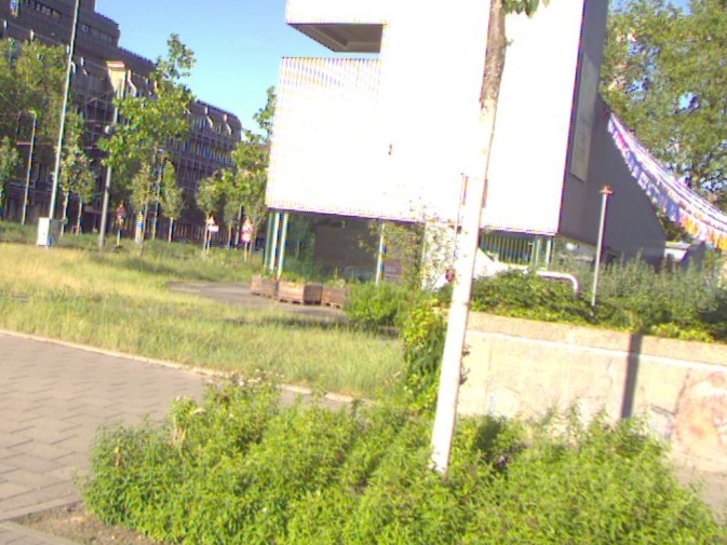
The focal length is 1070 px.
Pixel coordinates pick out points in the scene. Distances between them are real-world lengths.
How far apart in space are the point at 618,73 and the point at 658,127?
5.20m

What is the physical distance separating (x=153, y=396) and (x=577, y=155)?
27375mm

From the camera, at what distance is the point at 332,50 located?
39784 mm

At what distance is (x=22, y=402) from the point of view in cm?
734

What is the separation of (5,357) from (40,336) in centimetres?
179

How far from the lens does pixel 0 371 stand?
8.42 m

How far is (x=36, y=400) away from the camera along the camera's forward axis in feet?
24.4

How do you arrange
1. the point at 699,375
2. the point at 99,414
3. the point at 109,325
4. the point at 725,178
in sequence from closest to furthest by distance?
the point at 99,414 → the point at 699,375 → the point at 109,325 → the point at 725,178

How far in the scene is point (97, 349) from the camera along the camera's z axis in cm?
1061

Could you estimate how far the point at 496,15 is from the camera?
5477 millimetres

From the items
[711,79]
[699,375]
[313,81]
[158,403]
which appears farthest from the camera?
[711,79]

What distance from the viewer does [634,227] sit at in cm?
5021

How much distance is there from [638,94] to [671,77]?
20.7 ft

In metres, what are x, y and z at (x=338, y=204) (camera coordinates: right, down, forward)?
(-0.94, -2.15, 35.14)

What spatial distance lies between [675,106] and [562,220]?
42680 mm

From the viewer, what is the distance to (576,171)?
34.2 metres

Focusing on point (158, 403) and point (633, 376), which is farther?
point (633, 376)

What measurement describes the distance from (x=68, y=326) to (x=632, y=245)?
138 feet

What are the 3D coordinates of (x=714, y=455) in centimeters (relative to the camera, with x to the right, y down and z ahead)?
(256, 132, 866)

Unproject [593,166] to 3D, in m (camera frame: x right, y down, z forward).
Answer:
(7.43, -3.44, 37.66)

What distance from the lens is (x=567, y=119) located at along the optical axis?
108ft

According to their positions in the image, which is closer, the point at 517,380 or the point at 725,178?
the point at 517,380

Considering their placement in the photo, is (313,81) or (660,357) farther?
(313,81)
